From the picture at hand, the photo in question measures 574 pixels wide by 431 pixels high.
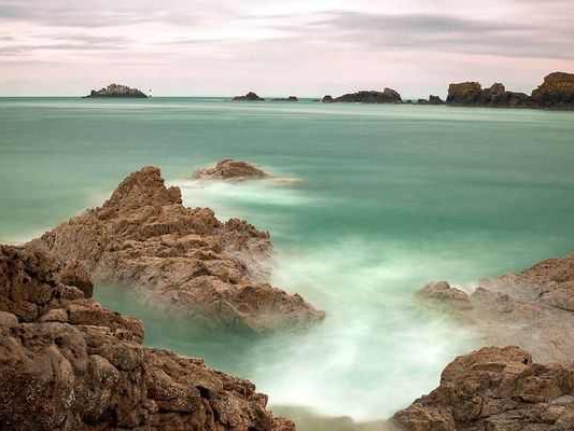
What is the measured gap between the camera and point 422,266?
15410 mm

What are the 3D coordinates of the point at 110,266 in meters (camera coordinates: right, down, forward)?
(-3.83, 1.11, 12.66)

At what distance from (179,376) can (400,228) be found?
14747 mm

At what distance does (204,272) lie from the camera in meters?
11.7

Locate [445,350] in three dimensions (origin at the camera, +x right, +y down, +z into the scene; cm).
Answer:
(287, 245, 1059)

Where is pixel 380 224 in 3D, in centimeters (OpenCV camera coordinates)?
(323, 32, 2016)

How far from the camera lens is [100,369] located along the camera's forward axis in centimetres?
481

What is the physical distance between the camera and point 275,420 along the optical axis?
259 inches

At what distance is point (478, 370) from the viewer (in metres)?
7.54

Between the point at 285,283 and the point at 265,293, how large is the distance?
2656 mm

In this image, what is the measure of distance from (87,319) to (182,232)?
778 cm

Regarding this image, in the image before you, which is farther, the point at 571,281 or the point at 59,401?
the point at 571,281

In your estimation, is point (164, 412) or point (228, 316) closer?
point (164, 412)

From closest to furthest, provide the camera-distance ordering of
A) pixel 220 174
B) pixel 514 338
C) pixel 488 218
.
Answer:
1. pixel 514 338
2. pixel 488 218
3. pixel 220 174

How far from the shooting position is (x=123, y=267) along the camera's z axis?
40.7ft

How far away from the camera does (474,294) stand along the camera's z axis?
40.7ft

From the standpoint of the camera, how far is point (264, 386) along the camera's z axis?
372 inches

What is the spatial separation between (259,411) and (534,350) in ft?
19.7

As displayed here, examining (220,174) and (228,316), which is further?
(220,174)

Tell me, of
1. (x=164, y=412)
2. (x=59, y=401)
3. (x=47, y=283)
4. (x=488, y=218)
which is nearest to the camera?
(x=59, y=401)

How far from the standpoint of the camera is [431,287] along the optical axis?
12.7 m

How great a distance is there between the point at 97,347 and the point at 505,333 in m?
8.03

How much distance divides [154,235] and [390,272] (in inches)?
234
